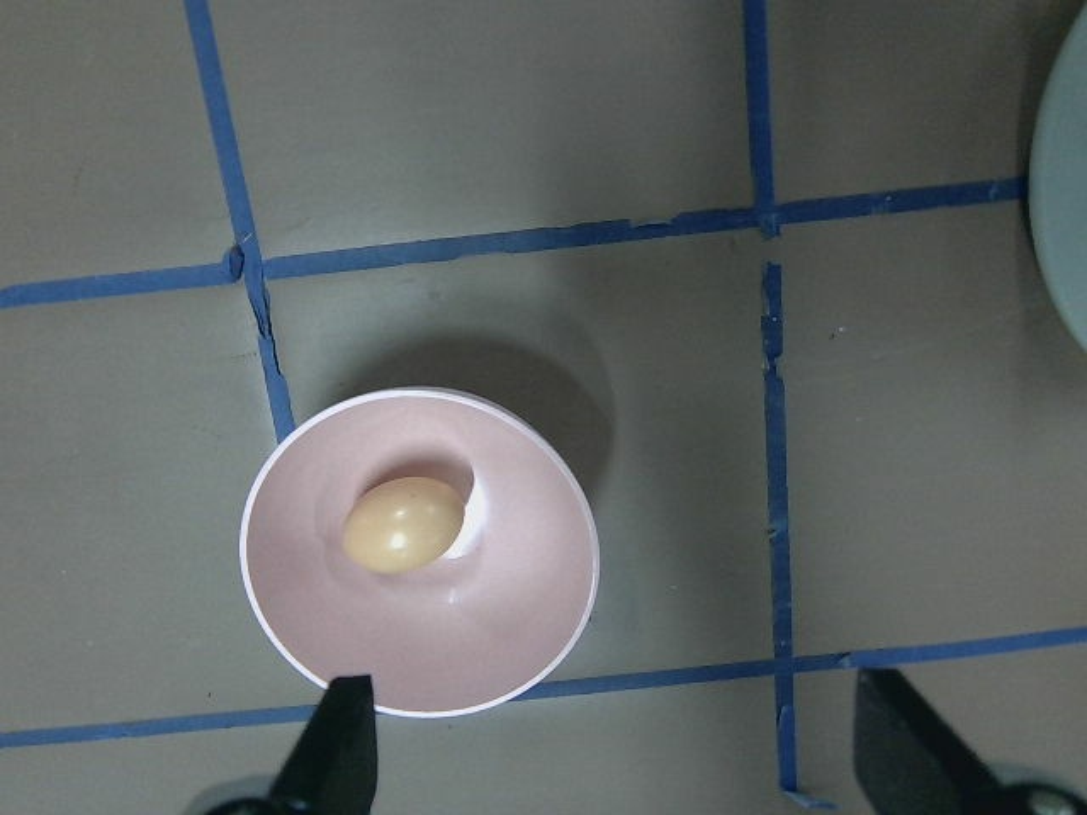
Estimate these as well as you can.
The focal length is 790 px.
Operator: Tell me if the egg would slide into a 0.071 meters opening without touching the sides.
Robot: Yes
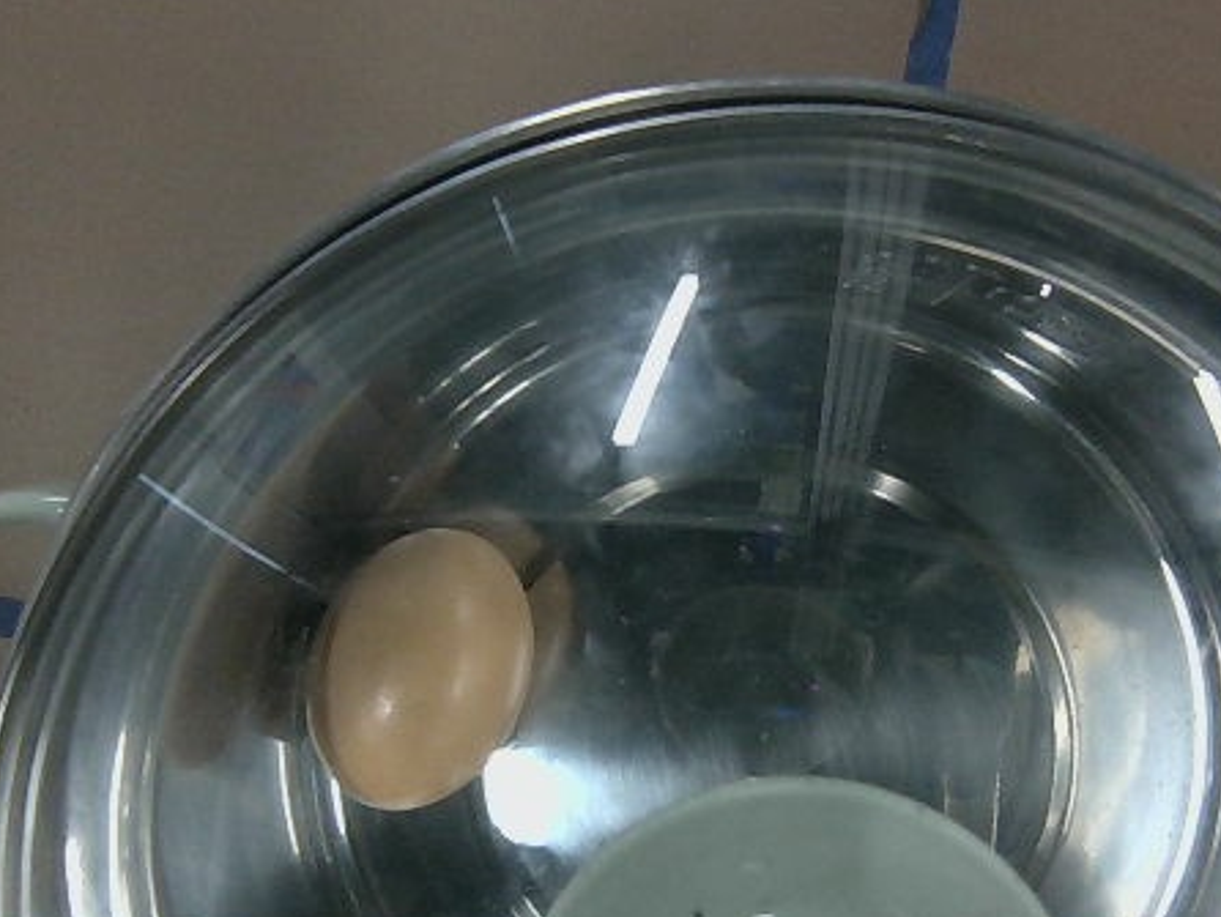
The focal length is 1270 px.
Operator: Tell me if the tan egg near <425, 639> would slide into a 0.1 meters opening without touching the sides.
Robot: Yes
